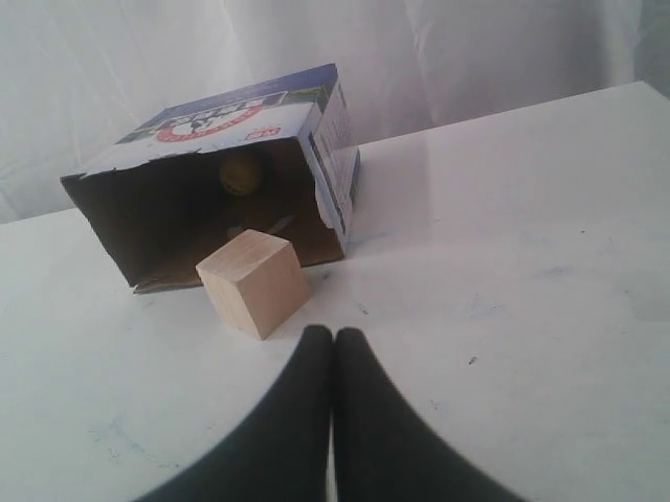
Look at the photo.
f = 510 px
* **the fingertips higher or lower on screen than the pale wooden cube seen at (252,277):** lower
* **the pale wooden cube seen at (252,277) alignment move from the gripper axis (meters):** 0.060 to the left; 0.105 down
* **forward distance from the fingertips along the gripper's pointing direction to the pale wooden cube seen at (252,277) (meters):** 0.264
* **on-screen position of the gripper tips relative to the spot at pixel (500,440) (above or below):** above
